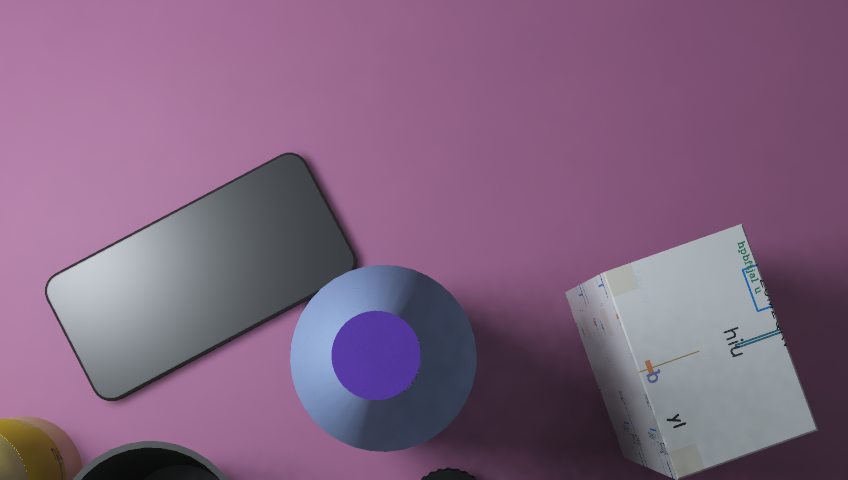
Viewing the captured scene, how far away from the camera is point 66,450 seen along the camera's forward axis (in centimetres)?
81.1

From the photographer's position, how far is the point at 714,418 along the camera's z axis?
2.176 ft

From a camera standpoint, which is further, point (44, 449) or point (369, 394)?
point (44, 449)

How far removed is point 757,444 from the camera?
0.663 meters

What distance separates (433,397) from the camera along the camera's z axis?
0.624m

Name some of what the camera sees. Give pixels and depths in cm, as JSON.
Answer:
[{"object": "box", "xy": [691, 356], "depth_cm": 66.5}, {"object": "bottle", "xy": [383, 358], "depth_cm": 54.0}]

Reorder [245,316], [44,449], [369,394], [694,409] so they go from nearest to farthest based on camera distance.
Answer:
[369,394]
[694,409]
[44,449]
[245,316]

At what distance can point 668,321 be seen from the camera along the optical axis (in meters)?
0.666

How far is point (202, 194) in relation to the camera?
0.847 meters

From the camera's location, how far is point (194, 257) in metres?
0.836

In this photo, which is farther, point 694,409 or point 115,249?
point 115,249

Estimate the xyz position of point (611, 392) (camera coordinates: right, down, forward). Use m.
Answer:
(0.092, 0.075, 0.788)

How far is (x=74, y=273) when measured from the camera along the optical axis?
83.5 cm

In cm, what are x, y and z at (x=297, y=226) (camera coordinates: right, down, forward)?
(-6.6, -0.7, 83.7)

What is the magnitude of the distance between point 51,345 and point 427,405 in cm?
29.1

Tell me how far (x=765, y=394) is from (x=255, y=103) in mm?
326

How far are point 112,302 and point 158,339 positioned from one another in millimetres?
31

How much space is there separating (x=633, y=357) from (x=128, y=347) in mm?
291
